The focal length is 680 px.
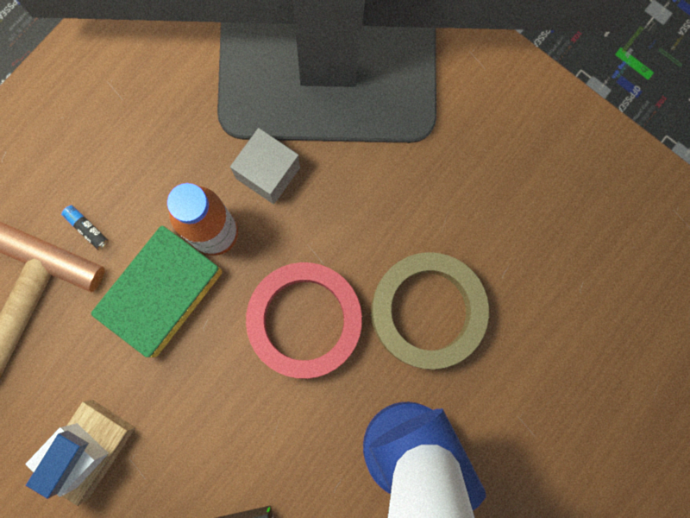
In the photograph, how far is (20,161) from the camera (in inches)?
26.62

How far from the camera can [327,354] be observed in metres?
0.64

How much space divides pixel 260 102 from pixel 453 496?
446 mm

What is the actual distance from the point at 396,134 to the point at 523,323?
0.23m

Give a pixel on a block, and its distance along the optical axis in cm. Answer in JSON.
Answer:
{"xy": [266, 166], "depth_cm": 63.6}

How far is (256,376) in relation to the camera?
25.76 inches

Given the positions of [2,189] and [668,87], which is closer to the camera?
[2,189]

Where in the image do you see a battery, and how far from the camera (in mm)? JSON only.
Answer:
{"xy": [84, 227], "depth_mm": 655}

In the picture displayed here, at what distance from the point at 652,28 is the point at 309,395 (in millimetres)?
1190

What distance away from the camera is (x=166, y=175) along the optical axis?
679 mm

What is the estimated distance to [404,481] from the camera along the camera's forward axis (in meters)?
0.41

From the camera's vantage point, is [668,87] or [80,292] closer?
[80,292]

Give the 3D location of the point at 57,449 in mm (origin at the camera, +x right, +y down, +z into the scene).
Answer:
(-232, 154, 550)

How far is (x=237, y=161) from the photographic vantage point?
0.64 metres

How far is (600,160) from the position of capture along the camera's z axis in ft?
2.28

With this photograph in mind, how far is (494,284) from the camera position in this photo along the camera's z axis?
26.51 inches

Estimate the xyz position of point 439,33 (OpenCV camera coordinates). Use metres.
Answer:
(0.098, -0.234, 0.708)

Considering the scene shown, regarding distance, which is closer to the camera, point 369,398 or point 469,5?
point 469,5

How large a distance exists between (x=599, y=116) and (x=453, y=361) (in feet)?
0.97
